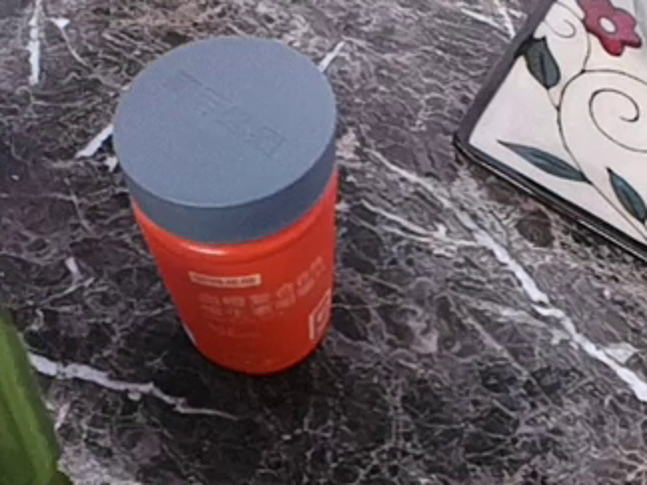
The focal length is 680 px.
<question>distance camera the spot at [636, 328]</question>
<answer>0.245 meters.</answer>
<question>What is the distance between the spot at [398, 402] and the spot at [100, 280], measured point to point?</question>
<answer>0.119 meters.</answer>
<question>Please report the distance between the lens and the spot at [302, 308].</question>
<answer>0.197 meters.</answer>
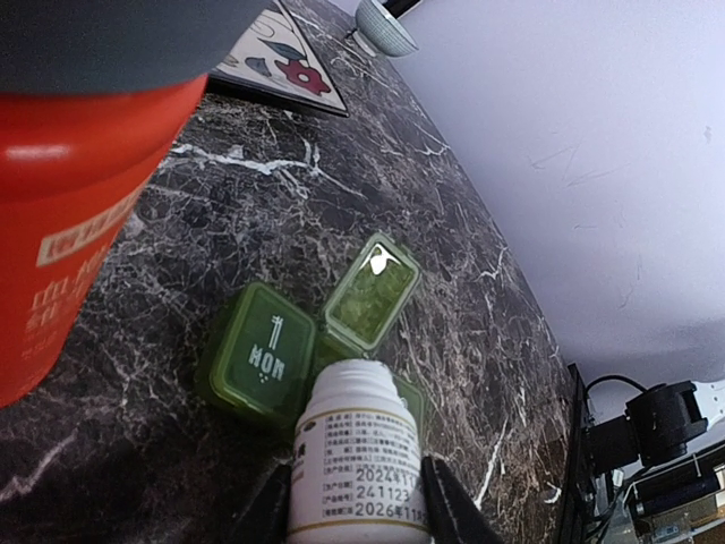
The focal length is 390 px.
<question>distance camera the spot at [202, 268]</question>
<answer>0.133 meters.</answer>
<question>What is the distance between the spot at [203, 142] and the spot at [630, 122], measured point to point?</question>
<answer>0.614 meters.</answer>
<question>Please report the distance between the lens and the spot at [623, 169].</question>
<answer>0.489 meters.</answer>
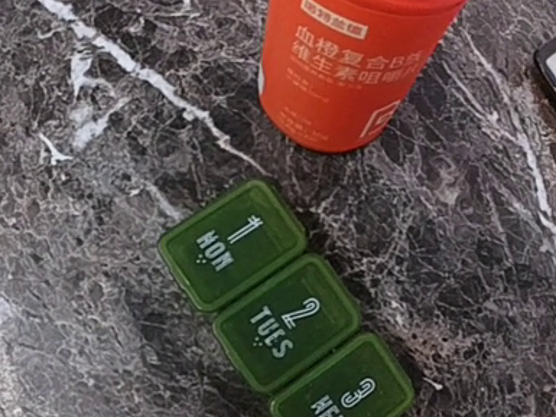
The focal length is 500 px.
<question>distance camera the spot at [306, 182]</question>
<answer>0.182 meters.</answer>
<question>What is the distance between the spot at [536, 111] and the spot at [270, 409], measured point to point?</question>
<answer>0.175 meters.</answer>
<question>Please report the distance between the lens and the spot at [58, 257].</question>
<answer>0.163 meters.</answer>
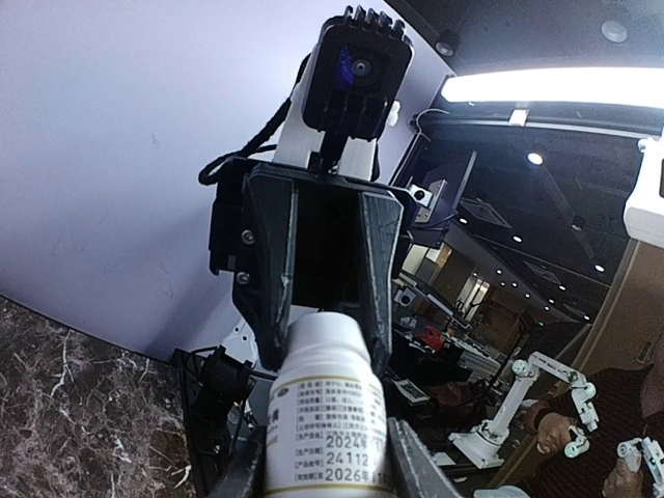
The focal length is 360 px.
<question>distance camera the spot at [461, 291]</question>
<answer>5.186 meters.</answer>
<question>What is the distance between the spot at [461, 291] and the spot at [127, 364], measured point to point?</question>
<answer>5.259 meters.</answer>
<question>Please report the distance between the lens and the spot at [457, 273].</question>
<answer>5.137 meters.</answer>
